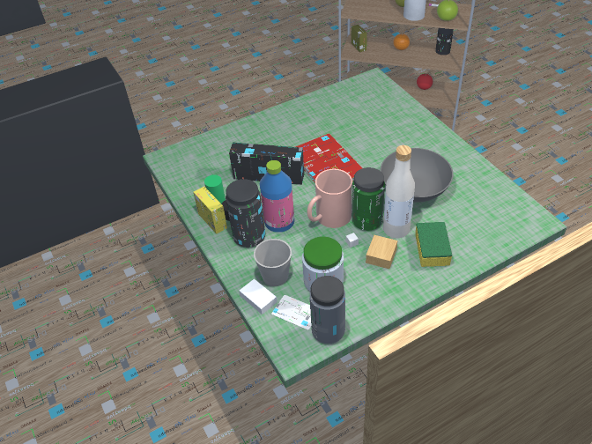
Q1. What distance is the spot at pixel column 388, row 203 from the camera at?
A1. 1.35 metres

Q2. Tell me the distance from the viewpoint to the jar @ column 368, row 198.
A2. 1.35 metres

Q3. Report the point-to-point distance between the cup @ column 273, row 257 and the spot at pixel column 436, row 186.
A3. 0.44 metres

